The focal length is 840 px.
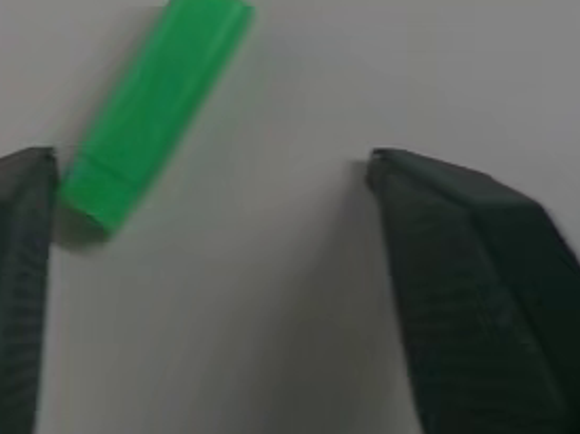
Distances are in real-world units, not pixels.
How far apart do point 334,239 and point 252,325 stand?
1.4 centimetres

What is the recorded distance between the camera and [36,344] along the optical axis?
88 mm

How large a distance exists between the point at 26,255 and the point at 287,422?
0.034m

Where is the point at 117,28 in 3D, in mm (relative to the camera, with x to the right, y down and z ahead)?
(-21, -24, 101)

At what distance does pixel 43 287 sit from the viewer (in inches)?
3.69

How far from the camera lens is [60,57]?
10.0cm

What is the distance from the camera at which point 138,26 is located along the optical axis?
0.331 ft

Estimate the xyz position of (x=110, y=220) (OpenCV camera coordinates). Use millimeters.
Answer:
(-21, 0, 96)

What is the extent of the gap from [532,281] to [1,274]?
4.3 cm

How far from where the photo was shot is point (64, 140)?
99mm

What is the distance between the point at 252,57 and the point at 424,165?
0.95 inches

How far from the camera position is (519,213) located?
8.0 cm

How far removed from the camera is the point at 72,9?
10.1 centimetres

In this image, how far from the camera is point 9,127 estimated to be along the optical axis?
99 mm

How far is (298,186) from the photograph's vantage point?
0.331ft

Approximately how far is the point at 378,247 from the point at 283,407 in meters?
0.021

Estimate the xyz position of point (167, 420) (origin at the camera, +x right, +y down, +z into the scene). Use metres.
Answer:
(-0.014, 0.022, 0.095)
